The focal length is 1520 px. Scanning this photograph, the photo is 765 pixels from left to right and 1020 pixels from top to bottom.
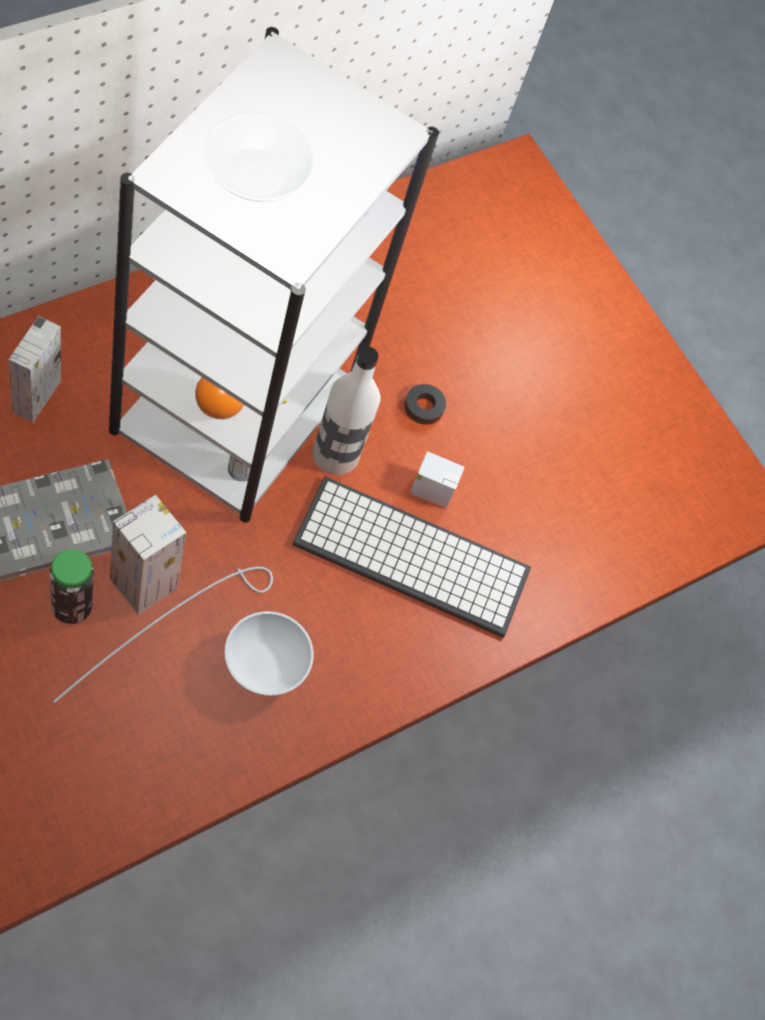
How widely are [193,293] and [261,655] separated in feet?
1.916

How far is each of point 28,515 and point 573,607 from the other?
33.60 inches

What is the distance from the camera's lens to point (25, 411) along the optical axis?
234.2cm

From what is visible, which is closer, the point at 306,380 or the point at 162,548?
the point at 162,548

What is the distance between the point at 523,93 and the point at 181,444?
172.7cm

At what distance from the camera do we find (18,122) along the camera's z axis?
216.4 cm

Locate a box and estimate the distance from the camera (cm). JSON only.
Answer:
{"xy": [35, 369], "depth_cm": 224.3}

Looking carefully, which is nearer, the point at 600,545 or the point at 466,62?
the point at 600,545

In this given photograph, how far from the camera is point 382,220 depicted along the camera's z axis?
2065 mm

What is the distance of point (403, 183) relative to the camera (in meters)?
2.706

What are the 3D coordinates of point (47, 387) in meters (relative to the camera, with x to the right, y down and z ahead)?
(-0.520, -0.189, 2.349)

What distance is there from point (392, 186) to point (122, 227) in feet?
2.936

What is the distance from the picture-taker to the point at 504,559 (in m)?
2.389

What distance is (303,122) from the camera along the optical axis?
1.918 meters

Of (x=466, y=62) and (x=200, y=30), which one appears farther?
(x=466, y=62)

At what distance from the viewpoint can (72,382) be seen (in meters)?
2.407

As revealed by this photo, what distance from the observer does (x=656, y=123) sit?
3.726 metres

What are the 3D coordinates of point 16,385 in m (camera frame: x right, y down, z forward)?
(-0.552, -0.187, 2.283)
